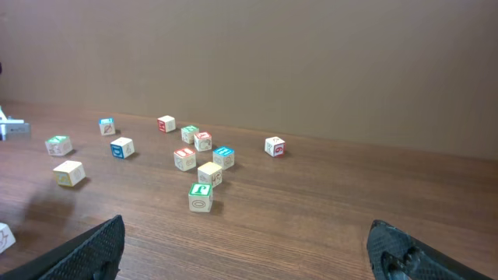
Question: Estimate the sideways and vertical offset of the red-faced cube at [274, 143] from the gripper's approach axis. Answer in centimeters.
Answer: Right: 5.4 cm / down: 15.1 cm

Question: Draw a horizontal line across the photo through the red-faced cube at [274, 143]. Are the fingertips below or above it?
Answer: Below

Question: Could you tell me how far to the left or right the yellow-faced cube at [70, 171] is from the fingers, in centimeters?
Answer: Left: 28.5 cm

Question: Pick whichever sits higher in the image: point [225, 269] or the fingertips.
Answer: The fingertips

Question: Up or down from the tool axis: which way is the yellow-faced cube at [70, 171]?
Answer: Down

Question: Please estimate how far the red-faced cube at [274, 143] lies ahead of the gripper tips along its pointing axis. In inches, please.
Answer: 15.6 in

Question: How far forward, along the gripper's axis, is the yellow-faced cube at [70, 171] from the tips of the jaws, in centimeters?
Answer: 27.0 cm

